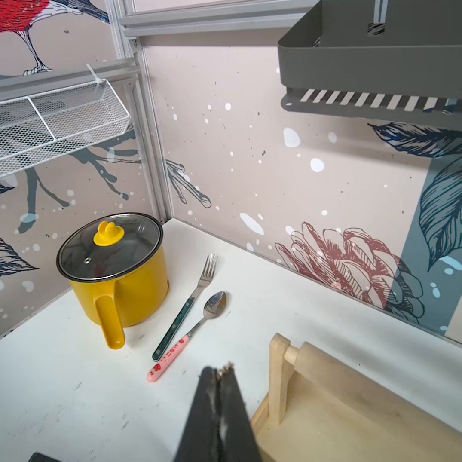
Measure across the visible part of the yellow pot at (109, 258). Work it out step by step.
Actual size ≈ 18.5 cm
Opposite edges: (94, 221), (151, 314)
Apparent size = √((151 − 94)² + (314 − 221)²) = 109 px
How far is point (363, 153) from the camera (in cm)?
43.4
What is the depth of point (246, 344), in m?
0.458
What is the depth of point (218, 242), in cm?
66.5
